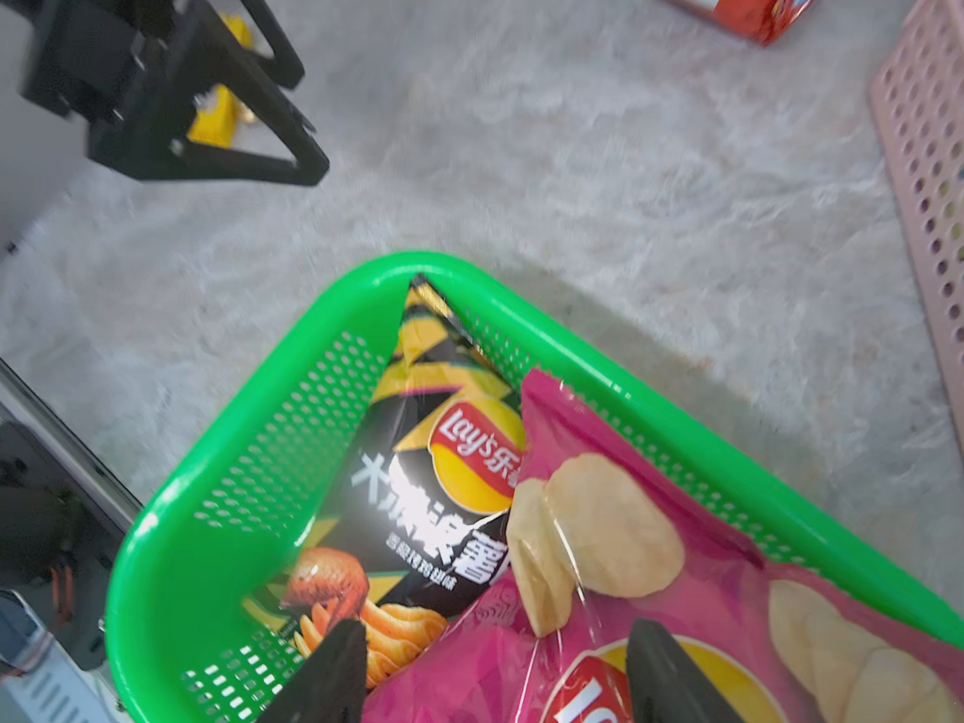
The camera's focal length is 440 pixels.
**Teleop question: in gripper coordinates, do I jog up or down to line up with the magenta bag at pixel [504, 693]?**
To aim directly at the magenta bag at pixel [504, 693], the end effector must shift, in its own frame, down.

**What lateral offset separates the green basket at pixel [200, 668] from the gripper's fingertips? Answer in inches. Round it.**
The off-center distance of the green basket at pixel [200, 668] from the gripper centerline is 6 in left.

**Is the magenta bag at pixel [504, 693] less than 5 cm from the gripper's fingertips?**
No

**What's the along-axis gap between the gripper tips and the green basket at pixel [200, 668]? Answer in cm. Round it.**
Measured along the approach axis, the fingertips are short of the green basket at pixel [200, 668] by 9 cm.

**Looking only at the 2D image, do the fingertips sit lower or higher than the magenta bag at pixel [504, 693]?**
The fingertips are higher in the 2D image.

